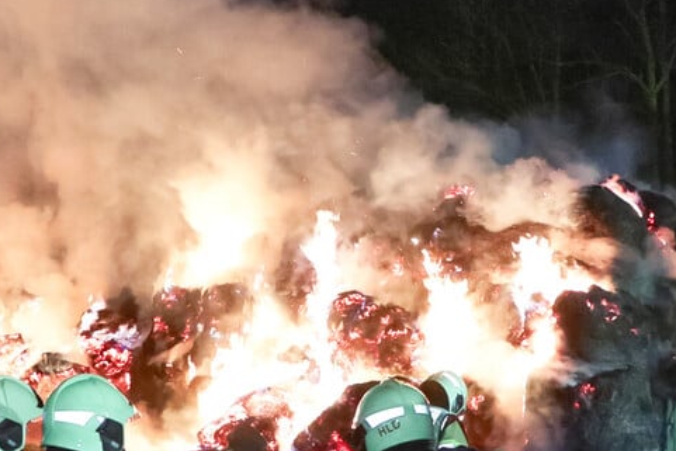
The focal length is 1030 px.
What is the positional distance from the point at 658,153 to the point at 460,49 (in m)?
5.83

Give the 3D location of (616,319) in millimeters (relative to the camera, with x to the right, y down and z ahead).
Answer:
(3862, 1308, 14317)

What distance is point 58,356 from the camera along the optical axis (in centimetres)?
1684

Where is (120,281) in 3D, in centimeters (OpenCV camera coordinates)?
(-404, 104, 1914)

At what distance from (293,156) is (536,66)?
1208cm

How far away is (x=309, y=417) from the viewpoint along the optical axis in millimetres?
14132

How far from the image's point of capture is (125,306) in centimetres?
1863

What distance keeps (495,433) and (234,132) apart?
7.76 m

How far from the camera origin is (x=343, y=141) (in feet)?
60.8

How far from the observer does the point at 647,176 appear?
2581 centimetres

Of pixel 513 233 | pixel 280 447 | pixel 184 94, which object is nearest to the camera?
pixel 280 447

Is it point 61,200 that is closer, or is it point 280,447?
point 280,447

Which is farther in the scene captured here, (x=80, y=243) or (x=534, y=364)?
(x=80, y=243)

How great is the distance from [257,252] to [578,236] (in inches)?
208

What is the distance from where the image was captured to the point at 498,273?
1566cm

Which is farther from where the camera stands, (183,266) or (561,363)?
(183,266)

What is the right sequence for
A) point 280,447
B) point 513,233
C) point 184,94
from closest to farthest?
point 280,447 → point 513,233 → point 184,94

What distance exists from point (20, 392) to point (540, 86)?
81.3 feet

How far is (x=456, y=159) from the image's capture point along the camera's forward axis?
18148 mm

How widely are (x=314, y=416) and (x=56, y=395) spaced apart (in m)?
10.5

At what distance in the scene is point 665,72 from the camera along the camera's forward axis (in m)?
25.7

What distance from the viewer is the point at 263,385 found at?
15.0 meters

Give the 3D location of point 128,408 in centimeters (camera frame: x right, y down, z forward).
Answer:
(-80, 70, 393)
